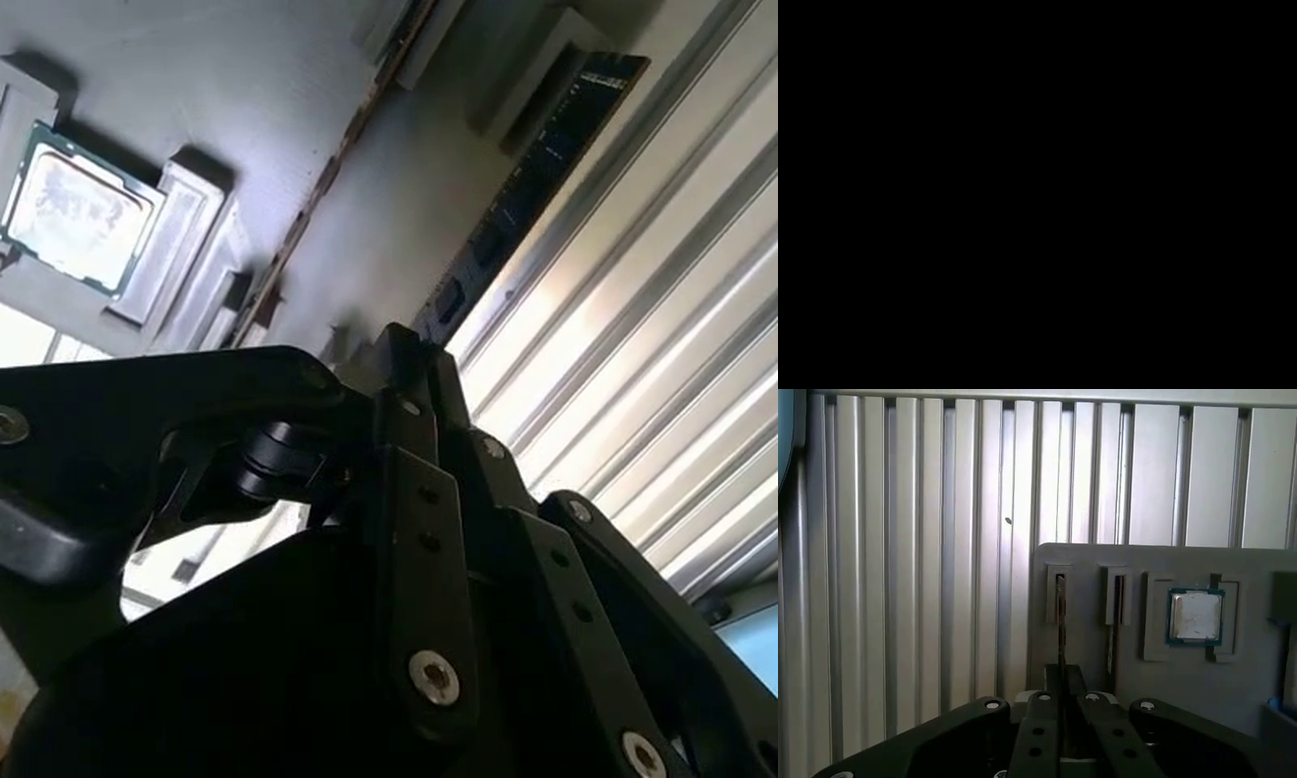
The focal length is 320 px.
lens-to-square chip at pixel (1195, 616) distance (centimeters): 20.4
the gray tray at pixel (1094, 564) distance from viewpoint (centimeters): 21.2
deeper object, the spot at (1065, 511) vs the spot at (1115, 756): spot at (1065, 511)
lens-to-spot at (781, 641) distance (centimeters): 22.6
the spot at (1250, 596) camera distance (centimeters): 21.4
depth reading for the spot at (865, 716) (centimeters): 23.0
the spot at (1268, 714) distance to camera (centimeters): 21.4
